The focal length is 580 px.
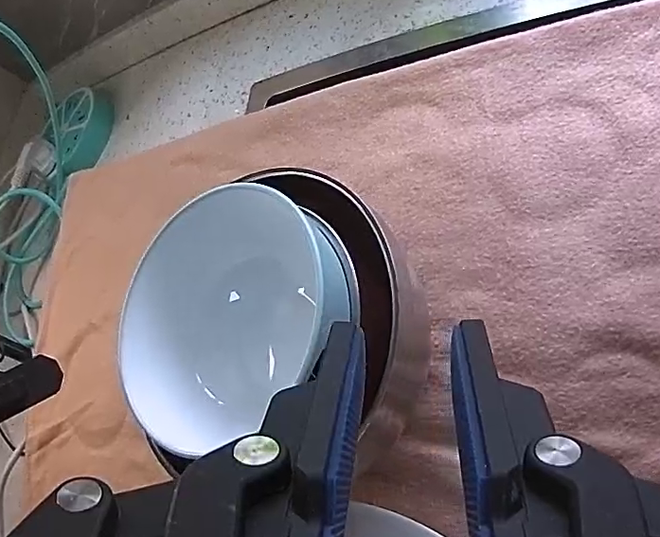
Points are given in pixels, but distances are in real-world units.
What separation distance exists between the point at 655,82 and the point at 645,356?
0.436 ft

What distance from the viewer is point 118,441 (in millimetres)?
371

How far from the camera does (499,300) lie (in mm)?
251

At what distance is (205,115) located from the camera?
0.488m

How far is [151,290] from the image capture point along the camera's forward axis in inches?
10.00

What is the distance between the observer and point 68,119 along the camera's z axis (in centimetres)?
58.8

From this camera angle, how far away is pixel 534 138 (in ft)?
0.881

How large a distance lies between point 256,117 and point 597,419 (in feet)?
0.950

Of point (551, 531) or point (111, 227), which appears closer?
point (551, 531)

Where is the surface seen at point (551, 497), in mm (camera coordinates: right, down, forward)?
(30, 33, 74)

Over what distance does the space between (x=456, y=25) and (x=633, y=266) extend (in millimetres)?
221

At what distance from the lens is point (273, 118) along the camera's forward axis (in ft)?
1.249

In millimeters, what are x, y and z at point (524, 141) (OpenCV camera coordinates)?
(95, -62, 272)

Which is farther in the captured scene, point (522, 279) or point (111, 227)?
point (111, 227)

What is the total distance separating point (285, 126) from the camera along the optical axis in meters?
0.371

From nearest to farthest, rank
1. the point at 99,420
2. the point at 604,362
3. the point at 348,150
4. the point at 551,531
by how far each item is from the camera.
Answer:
the point at 551,531 < the point at 604,362 < the point at 348,150 < the point at 99,420

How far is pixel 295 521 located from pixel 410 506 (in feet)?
0.630

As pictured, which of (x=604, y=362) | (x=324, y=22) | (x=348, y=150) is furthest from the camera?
(x=324, y=22)

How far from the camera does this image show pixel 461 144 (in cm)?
29.1

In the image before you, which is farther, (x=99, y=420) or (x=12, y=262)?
(x=12, y=262)

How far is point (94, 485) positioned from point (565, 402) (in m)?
0.195

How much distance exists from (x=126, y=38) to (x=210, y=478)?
1.927 ft

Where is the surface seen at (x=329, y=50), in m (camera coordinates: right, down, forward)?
(-0.003, -0.166, 0.427)
